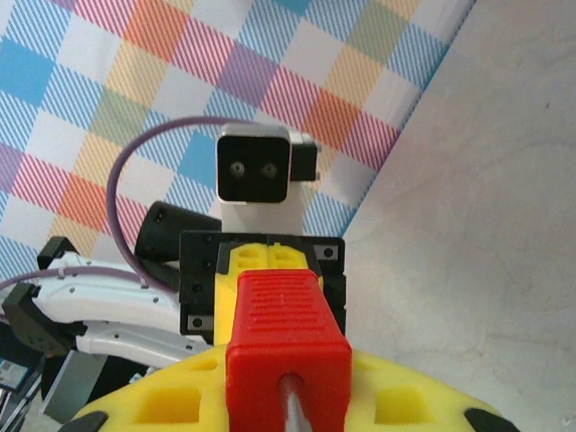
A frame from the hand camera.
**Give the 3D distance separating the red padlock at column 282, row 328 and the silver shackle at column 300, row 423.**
Estimated: 0.7 in.

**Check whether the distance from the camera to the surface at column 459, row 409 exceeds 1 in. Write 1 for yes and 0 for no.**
1

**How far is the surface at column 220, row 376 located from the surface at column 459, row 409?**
1.7 in

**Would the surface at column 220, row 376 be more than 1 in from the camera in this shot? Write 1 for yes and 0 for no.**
1

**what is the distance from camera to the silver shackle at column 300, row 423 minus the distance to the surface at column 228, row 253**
-5.6 in.

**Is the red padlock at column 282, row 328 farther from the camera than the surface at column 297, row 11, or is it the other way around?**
That would be the surface at column 297, row 11.

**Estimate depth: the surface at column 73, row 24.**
Its depth is about 25.9 in.

